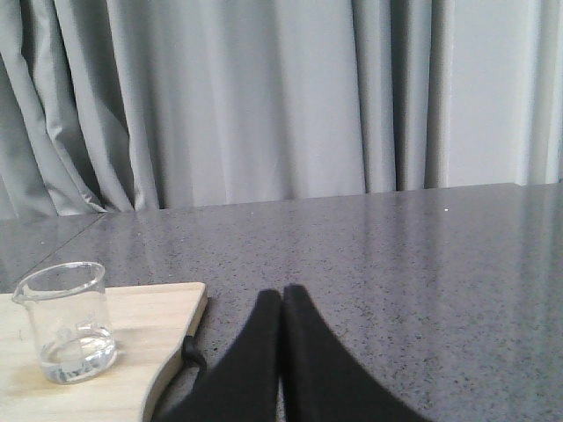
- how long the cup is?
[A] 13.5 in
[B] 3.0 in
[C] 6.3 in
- B
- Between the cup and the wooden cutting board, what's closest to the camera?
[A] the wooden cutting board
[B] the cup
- B
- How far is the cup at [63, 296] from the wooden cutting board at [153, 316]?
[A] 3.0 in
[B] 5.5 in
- A
